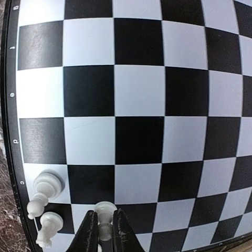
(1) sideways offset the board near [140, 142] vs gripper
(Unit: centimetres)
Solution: Right: 2 centimetres.
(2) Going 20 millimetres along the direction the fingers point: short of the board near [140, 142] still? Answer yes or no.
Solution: Yes.
